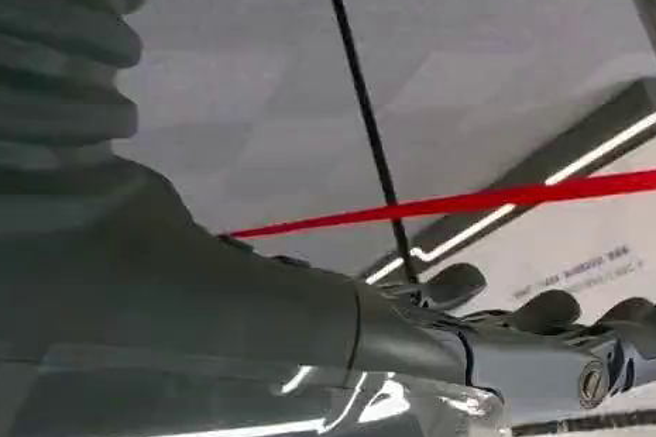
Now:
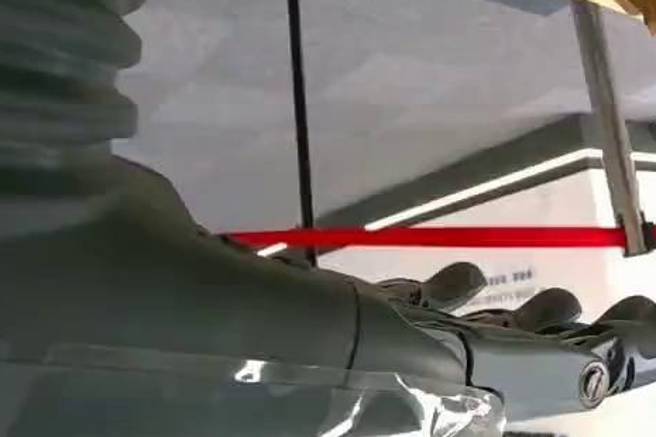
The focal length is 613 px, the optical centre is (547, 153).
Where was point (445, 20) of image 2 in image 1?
[489, 4]
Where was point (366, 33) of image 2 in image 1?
[415, 33]
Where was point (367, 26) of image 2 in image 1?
[415, 26]
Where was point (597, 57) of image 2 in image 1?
out of view
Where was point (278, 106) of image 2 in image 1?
[349, 128]
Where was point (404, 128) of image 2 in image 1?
[471, 128]
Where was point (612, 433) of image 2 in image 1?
out of view
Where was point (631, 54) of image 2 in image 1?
out of view
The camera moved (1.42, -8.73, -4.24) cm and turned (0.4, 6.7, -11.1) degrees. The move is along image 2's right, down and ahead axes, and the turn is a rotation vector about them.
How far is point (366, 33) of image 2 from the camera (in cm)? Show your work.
In image 1: (415, 33)
Lens distortion: small
Without the rotation = (415, 33) rotated by (-0.4, -6.7, 11.1) degrees = (365, 3)
Parallax in y = 3 − 33 = -30 px
Pixels from centre = 3 − 153 = -150 px
Depth = (focal length × move down − pixels from centre × move ahead) / parallax = (613 × (-8.73) − (-150) × (-4.24)) / (-30) = (-5351.49 − 636) / (-30) = -5987.49 / (-30) = 199.6 cm
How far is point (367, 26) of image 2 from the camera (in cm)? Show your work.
In image 1: (415, 26)
Lens distortion: small
Without the rotation = (415, 26) rotated by (-0.4, -6.7, 11.1) degrees = (366, -4)
Parallax in y = -4 − 26 = -30 px
Pixels from centre = -4 − 153 = -157 px
Depth = (focal length × move down − pixels from centre × move ahead) / parallax = (613 × (-8.73) − (-157) × (-4.24)) / (-30) = (-5351.49 − 665.68) / (-30) = -6017.17 / (-30) = 200.6 cm
